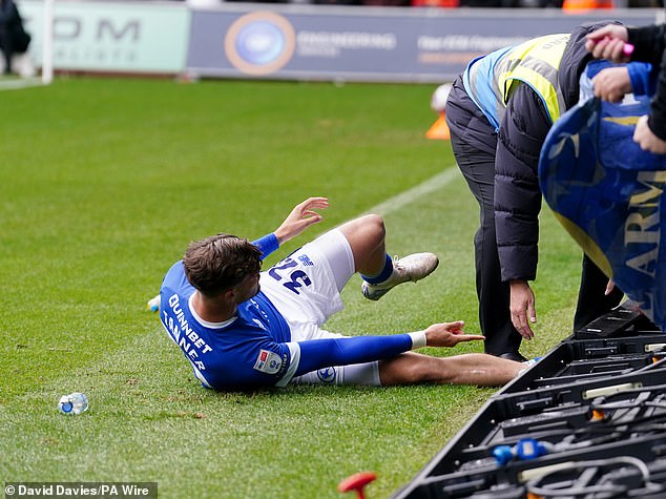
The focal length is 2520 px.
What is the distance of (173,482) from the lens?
8797 millimetres

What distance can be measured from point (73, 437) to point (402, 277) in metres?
3.84

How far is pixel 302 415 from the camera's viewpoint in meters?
10.4

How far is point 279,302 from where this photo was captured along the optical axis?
11.7 m

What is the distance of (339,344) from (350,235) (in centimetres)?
172

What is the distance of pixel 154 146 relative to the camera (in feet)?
102

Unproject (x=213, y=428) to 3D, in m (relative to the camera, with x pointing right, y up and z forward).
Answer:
(-0.47, -0.71, 10.05)

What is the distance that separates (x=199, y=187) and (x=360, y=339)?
14.1 metres

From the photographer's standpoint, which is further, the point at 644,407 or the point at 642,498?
the point at 644,407

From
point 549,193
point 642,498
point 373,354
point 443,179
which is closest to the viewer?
point 642,498

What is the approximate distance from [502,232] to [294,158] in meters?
18.1

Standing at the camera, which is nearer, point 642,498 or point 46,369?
point 642,498

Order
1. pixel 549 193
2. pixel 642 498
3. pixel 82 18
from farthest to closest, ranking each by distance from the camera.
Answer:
pixel 82 18 > pixel 549 193 > pixel 642 498

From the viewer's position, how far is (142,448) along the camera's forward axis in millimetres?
9547

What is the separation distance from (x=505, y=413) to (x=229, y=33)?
37.5m

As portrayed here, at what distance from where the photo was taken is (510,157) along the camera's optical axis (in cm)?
1059

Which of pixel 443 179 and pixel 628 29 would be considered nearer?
pixel 628 29

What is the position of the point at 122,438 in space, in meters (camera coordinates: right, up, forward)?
(-0.82, -0.73, 9.80)

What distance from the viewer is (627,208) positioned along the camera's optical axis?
366 inches

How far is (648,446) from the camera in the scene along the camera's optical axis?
8.20 metres

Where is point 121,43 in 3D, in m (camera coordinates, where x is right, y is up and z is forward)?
(-4.06, 3.95, 48.37)

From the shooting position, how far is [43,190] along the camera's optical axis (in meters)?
24.5

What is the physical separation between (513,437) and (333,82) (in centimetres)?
3801
